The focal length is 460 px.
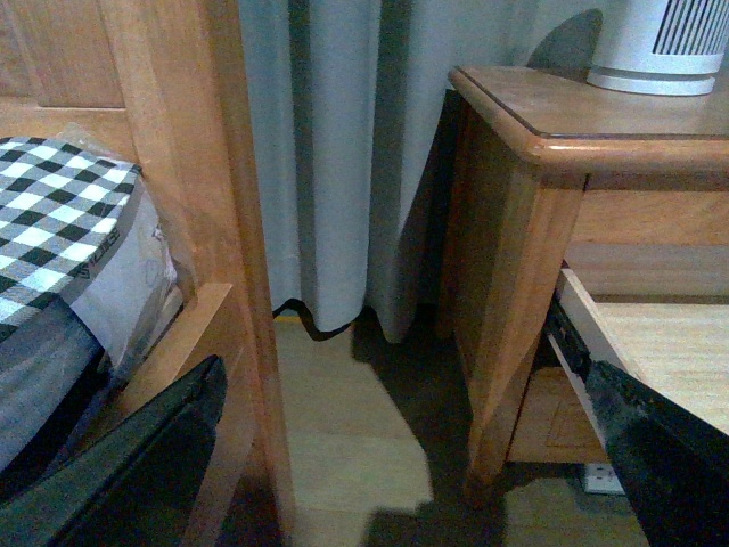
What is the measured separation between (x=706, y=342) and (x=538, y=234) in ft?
0.55

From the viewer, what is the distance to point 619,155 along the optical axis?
317 mm

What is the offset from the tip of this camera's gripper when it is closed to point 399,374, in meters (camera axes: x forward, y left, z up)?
(0.722, -0.055, -0.149)

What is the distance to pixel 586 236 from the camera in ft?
1.23

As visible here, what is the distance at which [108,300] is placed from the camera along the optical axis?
226mm

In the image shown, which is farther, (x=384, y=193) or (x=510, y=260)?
(x=384, y=193)

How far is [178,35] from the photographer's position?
0.25 metres

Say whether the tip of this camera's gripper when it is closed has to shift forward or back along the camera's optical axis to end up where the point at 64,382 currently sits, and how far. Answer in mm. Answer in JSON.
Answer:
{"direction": "forward", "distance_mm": 105}

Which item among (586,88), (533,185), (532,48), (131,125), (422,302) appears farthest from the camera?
(422,302)

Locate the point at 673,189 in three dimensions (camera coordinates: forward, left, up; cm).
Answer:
(34.8, -23.9, 7.0)

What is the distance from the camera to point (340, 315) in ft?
2.88

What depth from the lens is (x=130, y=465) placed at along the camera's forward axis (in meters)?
0.07

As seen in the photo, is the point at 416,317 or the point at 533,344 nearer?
the point at 533,344

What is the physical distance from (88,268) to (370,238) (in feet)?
2.09

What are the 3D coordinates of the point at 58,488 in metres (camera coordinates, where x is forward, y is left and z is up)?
(0.063, 0.043, -0.029)

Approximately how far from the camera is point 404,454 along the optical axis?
68.0 centimetres

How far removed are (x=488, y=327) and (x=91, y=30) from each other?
0.43 m

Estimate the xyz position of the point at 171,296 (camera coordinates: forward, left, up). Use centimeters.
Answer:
(29.9, 12.7, -1.1)

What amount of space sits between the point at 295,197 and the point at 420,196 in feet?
0.71

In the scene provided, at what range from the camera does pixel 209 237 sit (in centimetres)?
31.5

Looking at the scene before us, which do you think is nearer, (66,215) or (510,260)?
(66,215)

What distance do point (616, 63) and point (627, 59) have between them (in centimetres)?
1.2

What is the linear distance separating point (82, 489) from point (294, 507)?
1.936 ft

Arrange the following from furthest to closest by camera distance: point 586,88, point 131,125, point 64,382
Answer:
1. point 586,88
2. point 131,125
3. point 64,382

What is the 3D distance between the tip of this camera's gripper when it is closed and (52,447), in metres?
0.20

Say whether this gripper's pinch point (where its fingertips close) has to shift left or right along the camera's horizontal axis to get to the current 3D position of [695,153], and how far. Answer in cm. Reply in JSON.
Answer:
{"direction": "right", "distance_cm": 22.5}

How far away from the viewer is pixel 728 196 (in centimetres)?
34.8
